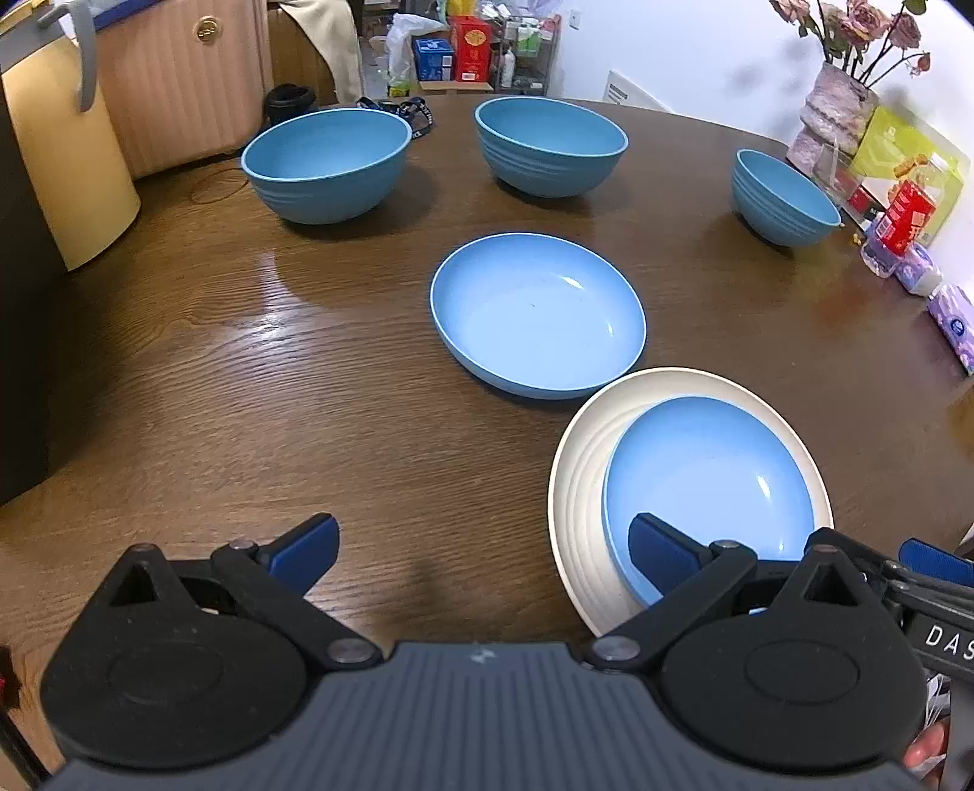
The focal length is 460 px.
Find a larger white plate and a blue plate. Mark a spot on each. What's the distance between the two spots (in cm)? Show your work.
Larger white plate: pixel (596, 589), depth ≈ 21.7 cm
Blue plate: pixel (539, 317), depth ≈ 32.7 cm
Offset in the image plane ≈ 16.1 cm
Depth offset = 32.7 - 21.7 = 11.0 cm
Total distance = sqrt(offset in the image plane^2 + depth offset^2) = sqrt(16.1^2 + 11.0^2) = 19.5 cm
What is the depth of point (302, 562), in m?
0.11
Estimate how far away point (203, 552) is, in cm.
21.6
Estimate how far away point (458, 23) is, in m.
1.41
